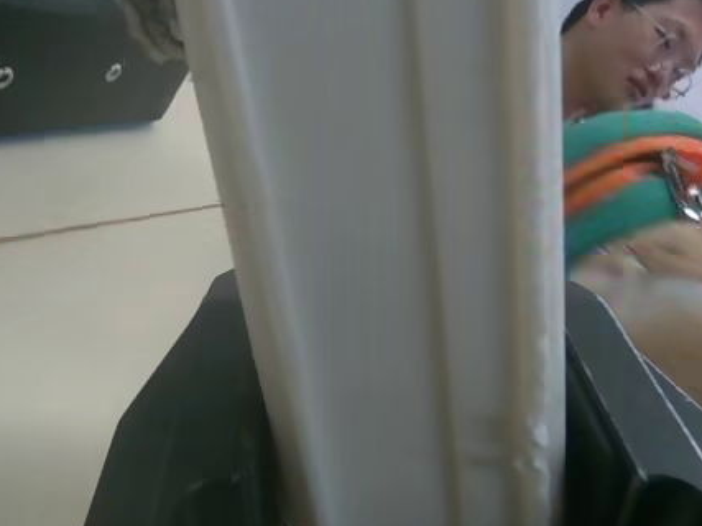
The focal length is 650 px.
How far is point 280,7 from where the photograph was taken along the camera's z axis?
0.175ft

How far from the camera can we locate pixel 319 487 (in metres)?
0.063

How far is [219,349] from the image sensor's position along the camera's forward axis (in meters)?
0.068

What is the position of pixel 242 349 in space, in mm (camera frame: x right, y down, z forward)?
(-11, 9, 68)

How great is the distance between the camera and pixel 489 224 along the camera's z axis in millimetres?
56

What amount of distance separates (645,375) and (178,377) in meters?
0.046

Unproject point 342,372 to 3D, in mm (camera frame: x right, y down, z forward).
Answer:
(-1, 10, 59)

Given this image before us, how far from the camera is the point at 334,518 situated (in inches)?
2.52

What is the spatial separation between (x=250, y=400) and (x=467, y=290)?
23 mm

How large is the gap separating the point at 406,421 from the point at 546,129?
29mm

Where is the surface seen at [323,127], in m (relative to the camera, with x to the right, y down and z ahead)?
(-0.002, -0.012, 0.055)

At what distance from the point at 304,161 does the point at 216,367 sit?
0.024m

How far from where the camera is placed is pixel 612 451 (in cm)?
5.9

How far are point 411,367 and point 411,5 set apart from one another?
3.1cm

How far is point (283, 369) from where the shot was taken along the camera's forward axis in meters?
0.059

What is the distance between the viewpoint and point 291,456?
63mm

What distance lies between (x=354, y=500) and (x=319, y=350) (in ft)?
0.053

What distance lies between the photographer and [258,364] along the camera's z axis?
2.39 inches
